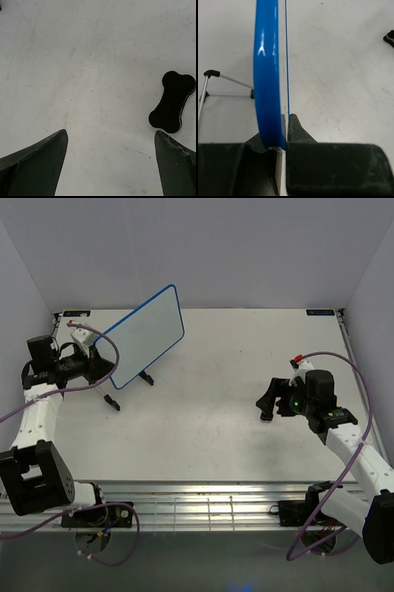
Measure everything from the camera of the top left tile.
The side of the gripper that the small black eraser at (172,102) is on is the right.
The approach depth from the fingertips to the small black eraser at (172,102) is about 0.069 m.
